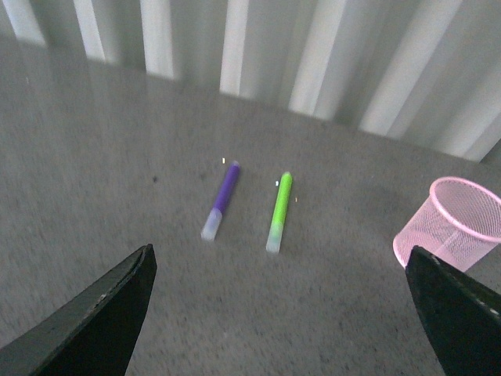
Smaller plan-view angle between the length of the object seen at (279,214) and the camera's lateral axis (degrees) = 79
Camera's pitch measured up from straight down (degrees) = 48
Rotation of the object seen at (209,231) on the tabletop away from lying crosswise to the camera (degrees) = 77
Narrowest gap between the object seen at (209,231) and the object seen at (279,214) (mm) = 58
